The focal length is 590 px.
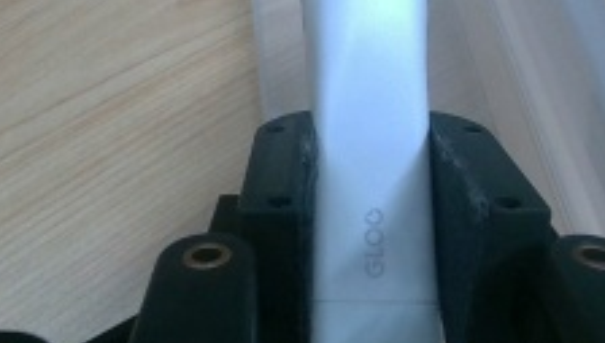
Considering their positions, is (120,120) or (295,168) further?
(120,120)

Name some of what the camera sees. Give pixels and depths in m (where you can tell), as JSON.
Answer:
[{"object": "white tube", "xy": [363, 106], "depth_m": 0.101}, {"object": "clear plastic box", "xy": [555, 93]}]

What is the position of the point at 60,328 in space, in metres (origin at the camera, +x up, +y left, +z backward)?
(-0.038, 0.059, -0.145)

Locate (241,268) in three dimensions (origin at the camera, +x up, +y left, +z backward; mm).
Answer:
(-12, 7, -71)

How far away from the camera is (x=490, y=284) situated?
0.257 ft

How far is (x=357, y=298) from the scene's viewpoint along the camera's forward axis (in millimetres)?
93

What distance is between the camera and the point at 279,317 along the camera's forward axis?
0.082 m

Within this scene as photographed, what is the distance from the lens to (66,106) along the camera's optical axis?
0.175 metres

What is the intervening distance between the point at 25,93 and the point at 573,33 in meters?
0.176

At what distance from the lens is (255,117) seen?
0.174 m

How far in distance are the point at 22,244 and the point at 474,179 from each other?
0.403ft

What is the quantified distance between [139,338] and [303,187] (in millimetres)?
34

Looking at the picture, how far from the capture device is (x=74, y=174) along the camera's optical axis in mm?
165

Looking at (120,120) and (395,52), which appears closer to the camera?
(395,52)

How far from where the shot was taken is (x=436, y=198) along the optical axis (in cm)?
9.8

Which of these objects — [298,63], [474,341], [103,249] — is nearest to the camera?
[474,341]

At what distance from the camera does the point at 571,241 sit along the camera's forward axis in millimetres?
74
